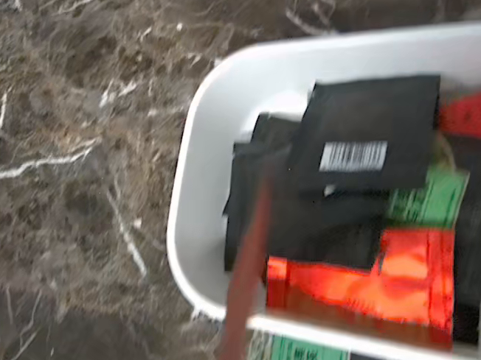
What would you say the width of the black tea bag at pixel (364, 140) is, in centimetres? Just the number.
7.8
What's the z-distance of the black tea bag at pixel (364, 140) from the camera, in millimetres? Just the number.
285
